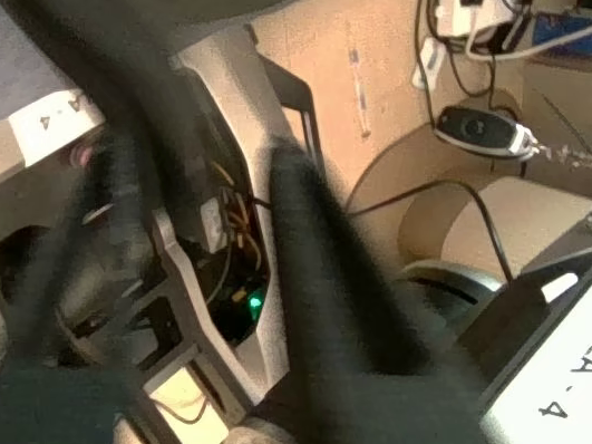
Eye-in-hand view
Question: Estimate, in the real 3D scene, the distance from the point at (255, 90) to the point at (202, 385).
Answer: ~0.297 m

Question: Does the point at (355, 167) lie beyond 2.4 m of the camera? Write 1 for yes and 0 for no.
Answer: 0

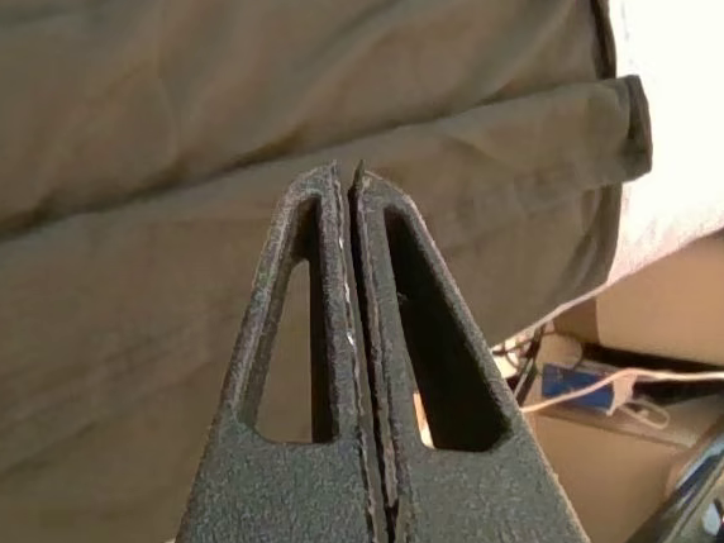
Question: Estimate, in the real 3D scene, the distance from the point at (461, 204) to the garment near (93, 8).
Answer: ~0.224 m

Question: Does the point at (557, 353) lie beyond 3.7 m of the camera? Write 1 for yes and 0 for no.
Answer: 0

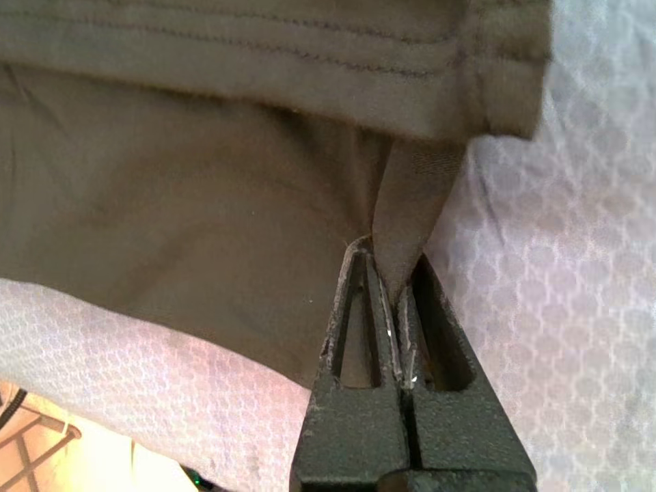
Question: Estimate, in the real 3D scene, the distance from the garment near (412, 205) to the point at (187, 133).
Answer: ~0.069 m

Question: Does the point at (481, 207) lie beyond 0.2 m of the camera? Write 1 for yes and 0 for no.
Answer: 0

